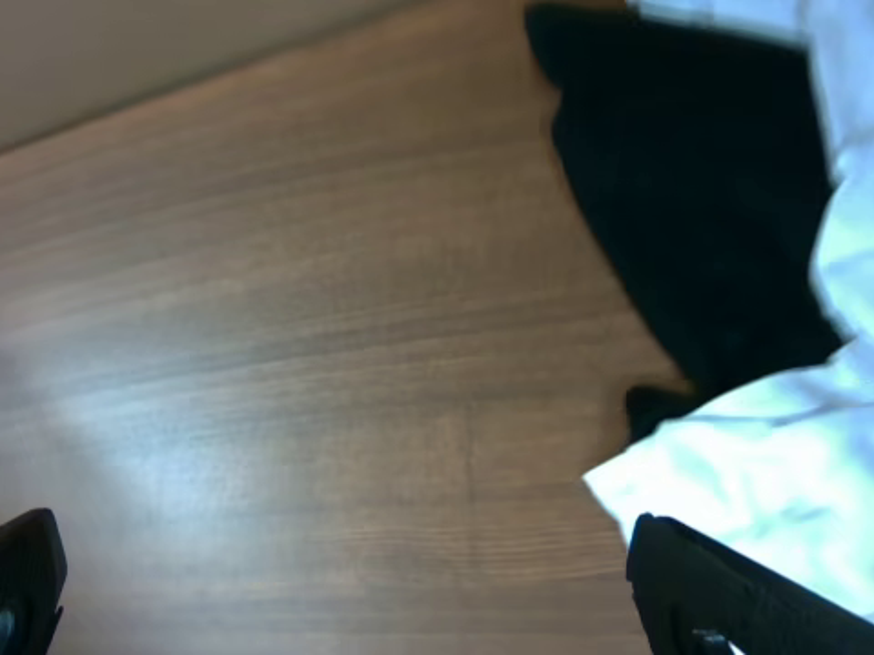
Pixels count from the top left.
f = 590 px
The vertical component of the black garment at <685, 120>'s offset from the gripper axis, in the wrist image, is 40 millimetres up.
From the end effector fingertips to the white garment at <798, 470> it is 276 millimetres.
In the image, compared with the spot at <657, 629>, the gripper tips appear higher.
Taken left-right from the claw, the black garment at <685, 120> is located 180 millimetres to the right.
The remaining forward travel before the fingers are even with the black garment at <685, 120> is 275 millimetres.
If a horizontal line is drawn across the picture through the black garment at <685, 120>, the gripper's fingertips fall below it.
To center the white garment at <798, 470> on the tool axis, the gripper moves 206 millimetres to the right and 104 millimetres down.
